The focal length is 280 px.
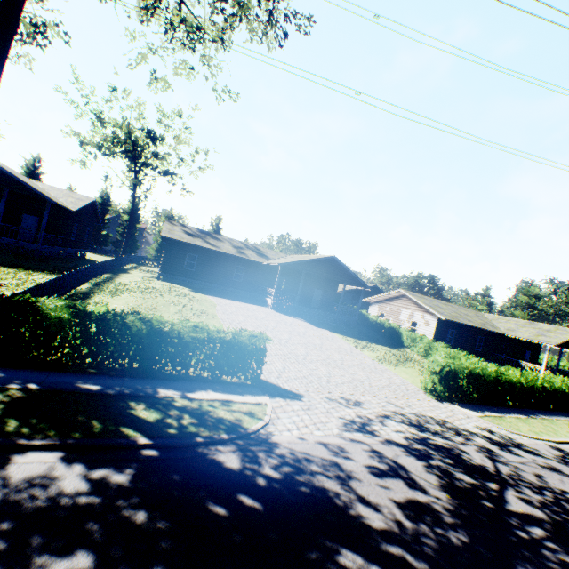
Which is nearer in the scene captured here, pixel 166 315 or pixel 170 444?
pixel 170 444

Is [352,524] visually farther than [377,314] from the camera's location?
No

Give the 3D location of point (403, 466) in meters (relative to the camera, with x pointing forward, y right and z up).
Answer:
(7.43, 3.10, -4.75)

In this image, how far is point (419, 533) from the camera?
524 cm

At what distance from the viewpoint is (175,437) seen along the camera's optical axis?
617cm

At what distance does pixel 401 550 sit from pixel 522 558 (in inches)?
101

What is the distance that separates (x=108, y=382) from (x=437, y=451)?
9979mm

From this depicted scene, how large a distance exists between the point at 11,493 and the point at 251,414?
196 inches

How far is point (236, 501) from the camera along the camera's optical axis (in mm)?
4977

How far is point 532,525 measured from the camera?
20.7 feet

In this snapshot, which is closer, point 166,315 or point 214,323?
point 166,315

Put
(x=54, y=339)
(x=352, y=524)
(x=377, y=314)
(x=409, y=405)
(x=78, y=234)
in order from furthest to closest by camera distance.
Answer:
(x=377, y=314) > (x=78, y=234) > (x=409, y=405) > (x=54, y=339) > (x=352, y=524)

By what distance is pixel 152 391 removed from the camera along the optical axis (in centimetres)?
799

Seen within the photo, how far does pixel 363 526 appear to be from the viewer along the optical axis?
5082 millimetres

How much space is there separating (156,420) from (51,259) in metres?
23.4

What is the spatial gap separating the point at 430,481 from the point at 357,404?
164 inches

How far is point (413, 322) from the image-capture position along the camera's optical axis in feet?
136

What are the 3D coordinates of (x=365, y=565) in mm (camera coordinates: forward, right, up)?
(4332, 1239, -4285)

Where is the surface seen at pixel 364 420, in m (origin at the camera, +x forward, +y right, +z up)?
(9.71, 2.75, -4.63)

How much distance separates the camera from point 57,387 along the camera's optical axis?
7.03m

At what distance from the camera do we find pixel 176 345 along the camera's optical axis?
362 inches

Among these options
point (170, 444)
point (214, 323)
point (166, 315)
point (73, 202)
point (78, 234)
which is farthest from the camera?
point (78, 234)

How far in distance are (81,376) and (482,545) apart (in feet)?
32.6
